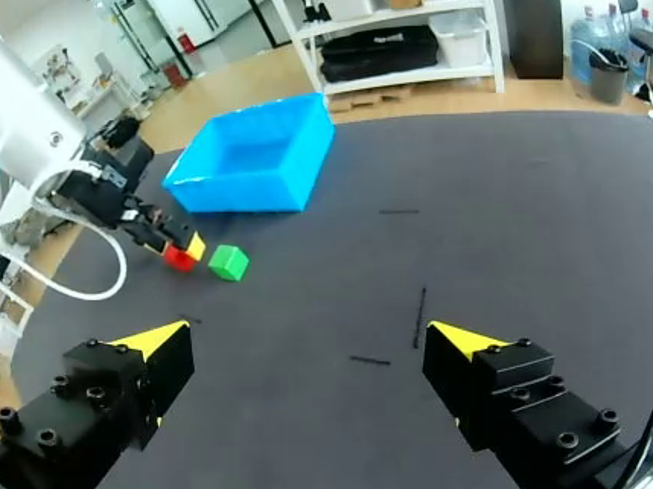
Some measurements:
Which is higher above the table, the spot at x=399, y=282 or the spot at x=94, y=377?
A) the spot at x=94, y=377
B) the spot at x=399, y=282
A
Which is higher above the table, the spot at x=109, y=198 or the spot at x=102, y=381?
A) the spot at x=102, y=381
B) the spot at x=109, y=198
A
